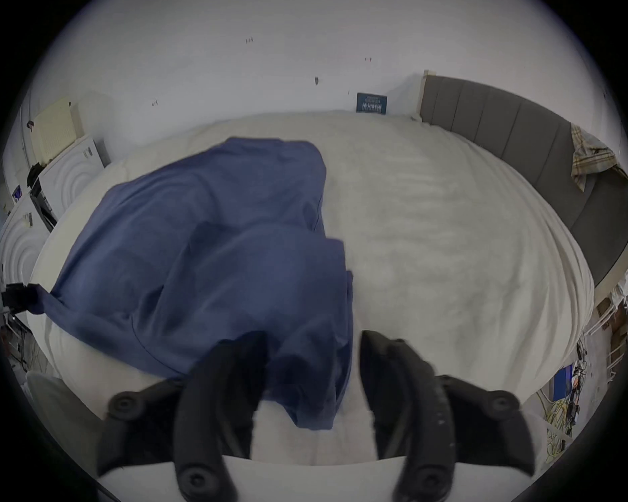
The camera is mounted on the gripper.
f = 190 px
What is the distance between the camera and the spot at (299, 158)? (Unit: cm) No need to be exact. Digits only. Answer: 31
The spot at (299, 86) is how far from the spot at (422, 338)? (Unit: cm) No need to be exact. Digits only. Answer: 113
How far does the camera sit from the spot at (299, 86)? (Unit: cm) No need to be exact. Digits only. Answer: 75
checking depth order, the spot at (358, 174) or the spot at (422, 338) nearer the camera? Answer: spot at (422, 338)
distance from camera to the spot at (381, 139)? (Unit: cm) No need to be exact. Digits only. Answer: 43
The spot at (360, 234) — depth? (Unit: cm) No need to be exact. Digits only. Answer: 22
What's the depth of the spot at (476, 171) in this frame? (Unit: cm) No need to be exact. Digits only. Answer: 33
